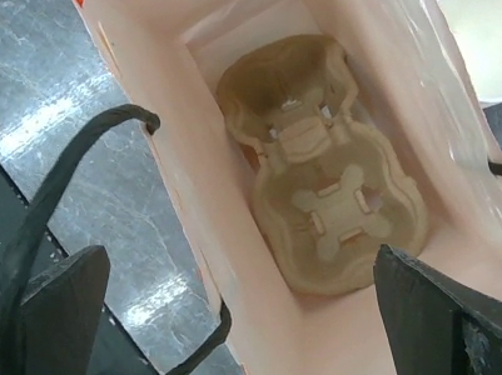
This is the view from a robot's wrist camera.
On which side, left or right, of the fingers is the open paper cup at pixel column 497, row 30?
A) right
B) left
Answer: A) right
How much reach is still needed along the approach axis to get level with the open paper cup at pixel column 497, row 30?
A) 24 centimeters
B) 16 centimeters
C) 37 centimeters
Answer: A) 24 centimeters
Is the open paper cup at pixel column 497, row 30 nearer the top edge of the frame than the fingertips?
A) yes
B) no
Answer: A) yes
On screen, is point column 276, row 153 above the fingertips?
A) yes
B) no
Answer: A) yes
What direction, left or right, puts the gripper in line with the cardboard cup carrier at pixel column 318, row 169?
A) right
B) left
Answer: A) right
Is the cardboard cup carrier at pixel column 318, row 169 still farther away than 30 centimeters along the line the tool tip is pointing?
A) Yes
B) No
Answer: B) No
